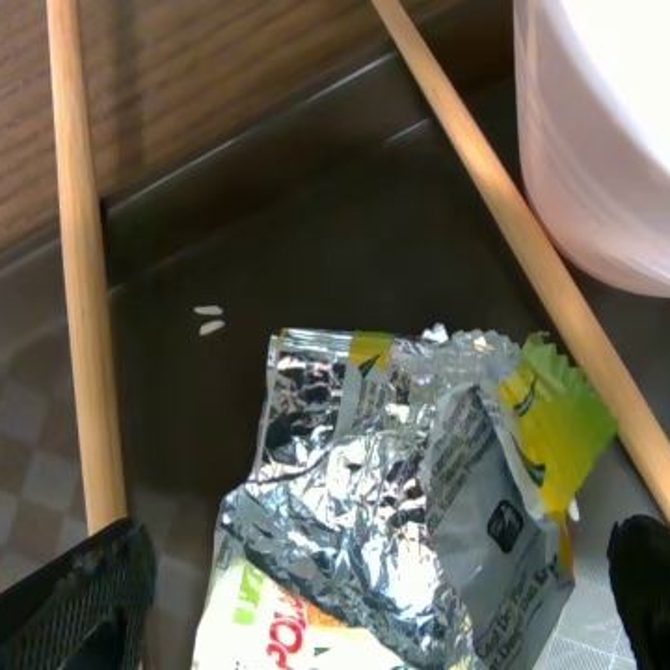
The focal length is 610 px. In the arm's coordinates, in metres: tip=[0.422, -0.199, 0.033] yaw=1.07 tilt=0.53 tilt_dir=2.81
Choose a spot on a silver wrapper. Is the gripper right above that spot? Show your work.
Silver wrapper: pixel (332, 514)
Going straight down, the gripper lands at: (384, 532)
Error right in the picture ~ -0.010 m
Error up in the picture ~ 0.003 m
Picture right, in the arm's axes = (cos(yaw), sin(yaw)) = (cos(1.07), sin(1.07)) = (0.480, 0.877)
Picture up, in the arm's axes = (-sin(yaw), cos(yaw)) = (-0.877, 0.480)
Move = error right * picture right + error up * picture up = -0.010 * (0.480, 0.877) + 0.003 * (-0.877, 0.480) = (-0.007, -0.007) m
Target = tip + move = (0.422, -0.199) + (-0.007, -0.007) = (0.415, -0.206) m
Distance to move = sqrt((-0.007)**2 + (-0.007)**2) = 0.010 m
Lined up (within 0.02 m)? 0.010 < 0.02, so yes
